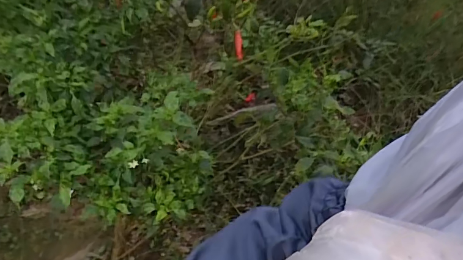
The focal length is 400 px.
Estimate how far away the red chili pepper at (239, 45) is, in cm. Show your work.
Opposite edges: (238, 30), (238, 60)
Physical size: about 4.6 cm
Size in the image = 60 - 30 = 30 px
Distance from the camera = focal length * physical size / size in the image = 400 * 4.6 / 30 = 61.3 cm
